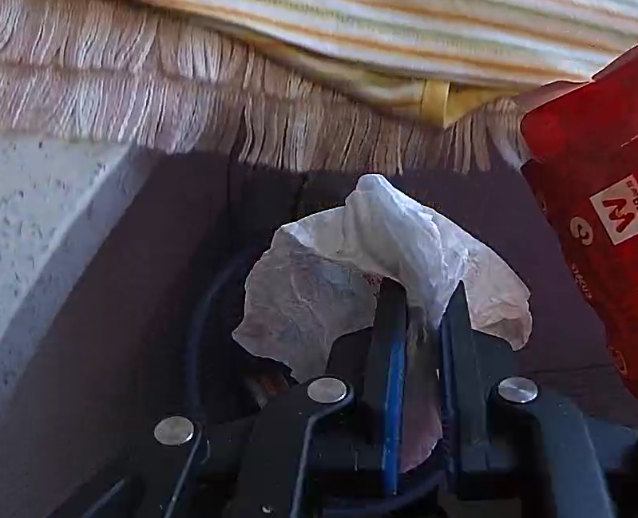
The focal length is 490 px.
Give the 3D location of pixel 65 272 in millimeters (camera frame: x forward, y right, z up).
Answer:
(147, -83, -8)

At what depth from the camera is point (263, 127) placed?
168 millimetres

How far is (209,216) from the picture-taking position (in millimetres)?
398

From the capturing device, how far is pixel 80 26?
141 millimetres

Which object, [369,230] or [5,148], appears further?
[5,148]

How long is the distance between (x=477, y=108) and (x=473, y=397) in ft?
0.429

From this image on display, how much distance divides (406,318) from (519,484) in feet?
0.146

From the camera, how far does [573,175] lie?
14.0 centimetres

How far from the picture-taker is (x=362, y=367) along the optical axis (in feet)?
0.304

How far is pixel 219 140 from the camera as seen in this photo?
0.166 meters

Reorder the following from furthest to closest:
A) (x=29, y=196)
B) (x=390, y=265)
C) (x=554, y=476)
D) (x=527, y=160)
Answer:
(x=527, y=160), (x=29, y=196), (x=390, y=265), (x=554, y=476)

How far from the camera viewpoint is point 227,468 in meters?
0.072

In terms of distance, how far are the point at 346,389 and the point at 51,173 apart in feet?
0.368

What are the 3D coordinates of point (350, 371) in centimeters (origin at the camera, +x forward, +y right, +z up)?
(9.3, 0.5, -2.2)

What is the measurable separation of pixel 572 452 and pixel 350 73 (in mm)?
140

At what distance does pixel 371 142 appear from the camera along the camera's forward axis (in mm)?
179

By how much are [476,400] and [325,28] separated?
0.432 ft

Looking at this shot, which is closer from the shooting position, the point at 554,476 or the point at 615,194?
the point at 554,476

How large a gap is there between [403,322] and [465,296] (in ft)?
0.052

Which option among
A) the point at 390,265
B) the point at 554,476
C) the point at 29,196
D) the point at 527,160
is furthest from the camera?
the point at 527,160

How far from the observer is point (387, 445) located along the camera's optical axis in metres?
0.076

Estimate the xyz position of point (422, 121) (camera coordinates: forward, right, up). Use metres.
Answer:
(0.172, 0.037, 0.050)
